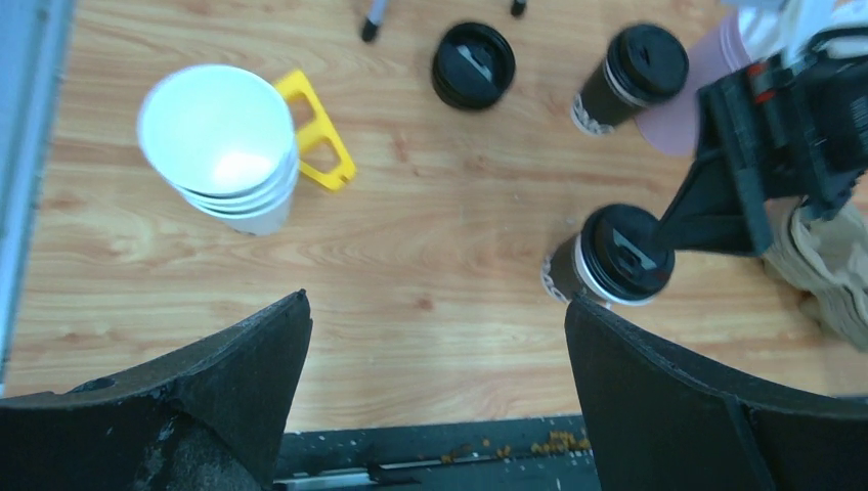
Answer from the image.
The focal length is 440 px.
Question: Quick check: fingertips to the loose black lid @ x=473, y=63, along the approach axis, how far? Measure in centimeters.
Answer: 39.0 centimeters.

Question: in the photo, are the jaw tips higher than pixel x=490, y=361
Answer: Yes.

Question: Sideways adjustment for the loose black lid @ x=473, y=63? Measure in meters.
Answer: Right: 0.035 meters.

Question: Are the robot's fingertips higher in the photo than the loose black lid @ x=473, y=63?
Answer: No.

